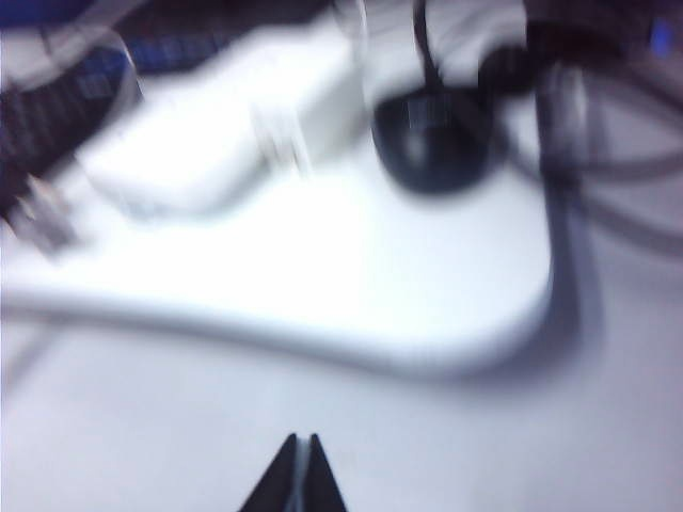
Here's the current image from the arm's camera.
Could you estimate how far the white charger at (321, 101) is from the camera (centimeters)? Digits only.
26.3
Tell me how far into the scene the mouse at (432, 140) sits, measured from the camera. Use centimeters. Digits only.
22.7
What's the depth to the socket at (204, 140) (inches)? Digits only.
10.7
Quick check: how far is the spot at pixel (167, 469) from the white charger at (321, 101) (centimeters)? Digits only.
19.5
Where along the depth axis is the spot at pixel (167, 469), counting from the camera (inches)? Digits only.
8.4
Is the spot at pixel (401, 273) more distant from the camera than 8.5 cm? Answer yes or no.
yes
